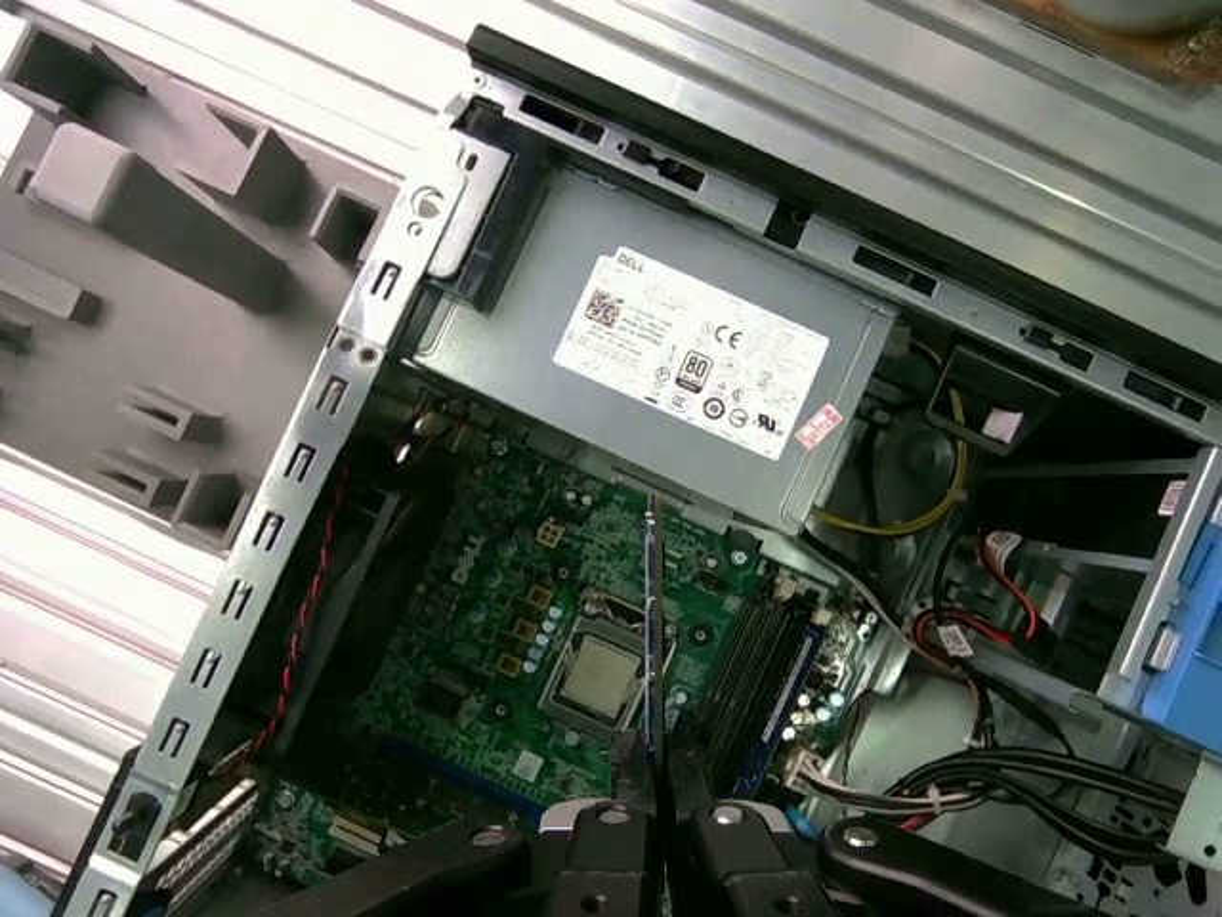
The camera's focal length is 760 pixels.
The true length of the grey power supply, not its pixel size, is 11.5 cm.
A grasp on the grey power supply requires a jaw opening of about 8.0 cm.
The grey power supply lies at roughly 23.8 cm from the camera.
